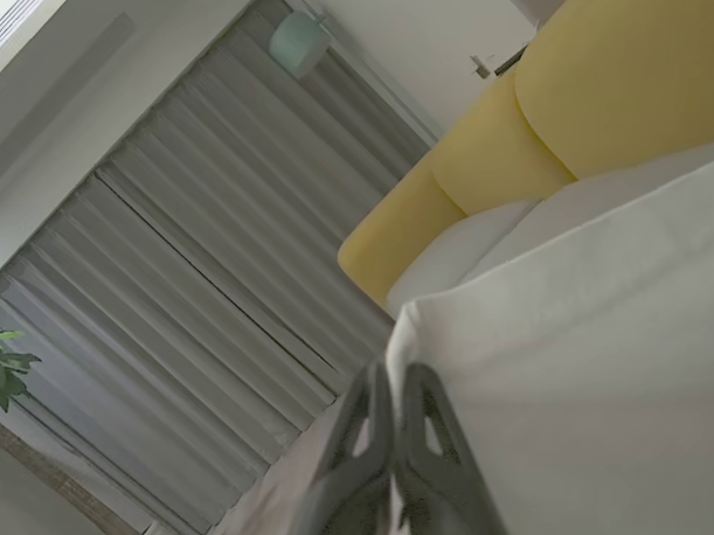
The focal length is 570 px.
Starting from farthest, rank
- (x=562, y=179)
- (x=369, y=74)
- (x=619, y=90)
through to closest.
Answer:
1. (x=369, y=74)
2. (x=562, y=179)
3. (x=619, y=90)

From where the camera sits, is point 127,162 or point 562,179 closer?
point 562,179

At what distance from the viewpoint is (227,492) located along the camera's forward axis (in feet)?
11.79

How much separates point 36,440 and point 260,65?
2.62 m

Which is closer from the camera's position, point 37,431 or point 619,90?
point 619,90

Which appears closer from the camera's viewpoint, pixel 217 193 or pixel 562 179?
pixel 562 179

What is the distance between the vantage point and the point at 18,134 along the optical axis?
3.27 meters

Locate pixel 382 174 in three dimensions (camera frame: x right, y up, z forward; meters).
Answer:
(0.167, 0.574, 3.637)

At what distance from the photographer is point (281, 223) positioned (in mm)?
3617

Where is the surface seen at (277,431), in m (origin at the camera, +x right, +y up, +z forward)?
(-0.510, -1.056, 3.614)

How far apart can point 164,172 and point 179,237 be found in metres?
0.40

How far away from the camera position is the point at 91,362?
3584 mm

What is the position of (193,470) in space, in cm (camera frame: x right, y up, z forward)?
(-104.9, -130.0, 359.6)

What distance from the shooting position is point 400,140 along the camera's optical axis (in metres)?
3.64

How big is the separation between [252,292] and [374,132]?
1246mm

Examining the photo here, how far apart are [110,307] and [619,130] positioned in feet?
10.49

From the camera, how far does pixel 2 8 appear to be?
2.76 m

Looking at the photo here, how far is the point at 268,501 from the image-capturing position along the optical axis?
2917 millimetres

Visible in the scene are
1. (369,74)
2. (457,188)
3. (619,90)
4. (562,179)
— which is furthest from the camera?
(369,74)

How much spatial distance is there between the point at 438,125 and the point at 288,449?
218.0 centimetres

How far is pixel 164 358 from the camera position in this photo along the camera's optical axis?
141.73 inches

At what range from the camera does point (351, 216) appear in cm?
363.1

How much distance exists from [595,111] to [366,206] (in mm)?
2439
